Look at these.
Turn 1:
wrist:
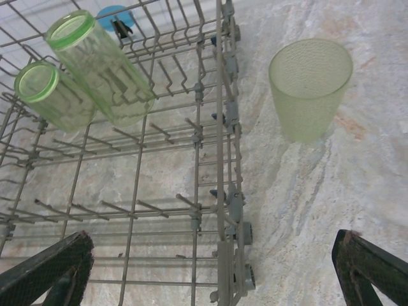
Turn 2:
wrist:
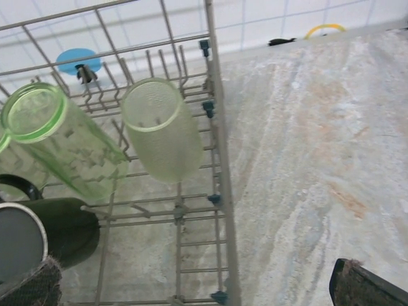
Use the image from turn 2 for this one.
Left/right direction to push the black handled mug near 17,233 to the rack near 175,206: right.
